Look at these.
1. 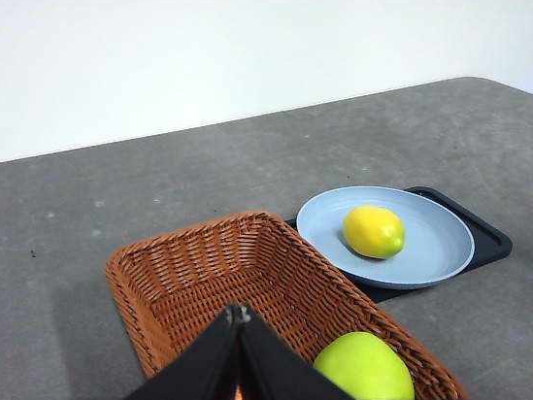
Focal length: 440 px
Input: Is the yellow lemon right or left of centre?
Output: right
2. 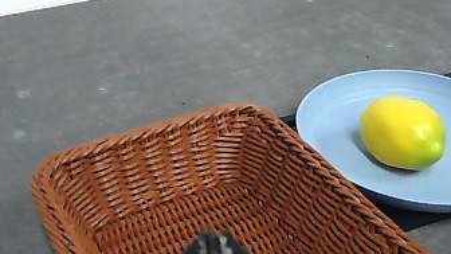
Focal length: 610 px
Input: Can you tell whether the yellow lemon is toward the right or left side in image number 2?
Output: right
